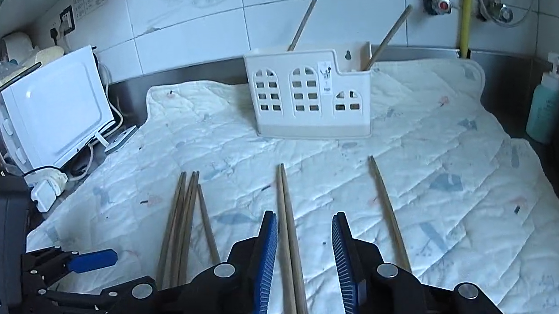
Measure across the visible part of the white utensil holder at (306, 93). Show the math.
Physical size ≈ 18.5 cm
Opposite edges: (251, 92), (370, 89)
Apparent size = sqrt((370 - 251)^2 + (92 - 89)^2) = 119 px
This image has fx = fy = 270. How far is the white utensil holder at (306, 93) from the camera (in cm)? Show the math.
Depth = focal length * physical size / apparent size = 270 * 18.5 / 119 = 42.0 cm
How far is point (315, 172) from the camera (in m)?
0.354
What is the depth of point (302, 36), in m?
0.524
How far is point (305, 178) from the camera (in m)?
0.347
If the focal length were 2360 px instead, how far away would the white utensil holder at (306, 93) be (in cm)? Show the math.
Depth = focal length * physical size / apparent size = 2360 * 18.5 / 119 = 366.9 cm
